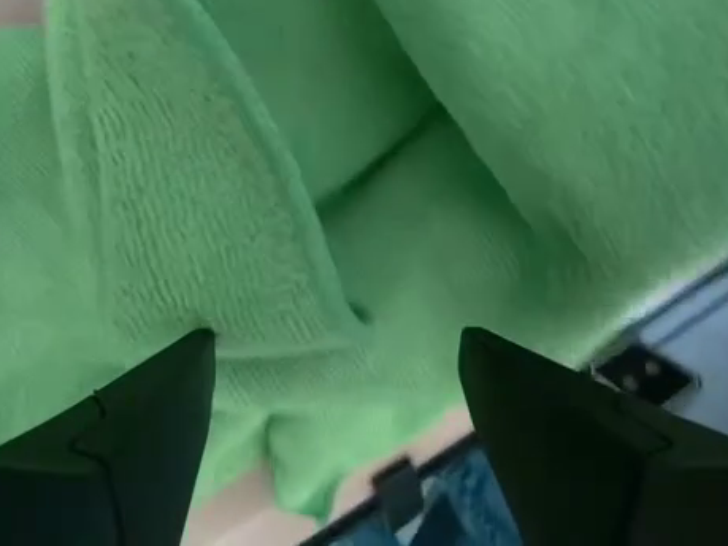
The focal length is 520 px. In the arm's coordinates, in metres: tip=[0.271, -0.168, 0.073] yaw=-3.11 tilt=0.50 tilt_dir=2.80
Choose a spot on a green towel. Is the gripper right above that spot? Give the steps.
Green towel: pixel (333, 165)
Spot straight below the gripper: (310, 320)
Error right in the picture ≈ 0.030 m
Error up in the picture ≈ 0.021 m
Picture right, in the arm's axes = (cos(yaw), sin(yaw)) = (cos(-3.11), sin(-3.11)) = (-1.000, -0.032)
Picture up, in the arm's axes = (-sin(yaw), cos(yaw)) = (0.032, -1.000)
Move = error right · picture right + error up · picture up = 0.030 · (-1.000, -0.032) + 0.021 · (0.032, -1.000) = (-0.029, -0.022) m
Goal = tip + move = (0.271, -0.168) + (-0.029, -0.022) = (0.242, -0.190) m
Length of the move = √((-0.029)² + (-0.022)²) = 0.036 m
Lined up (within 0.02 m)? 0.036 ≥ 0.02, so no
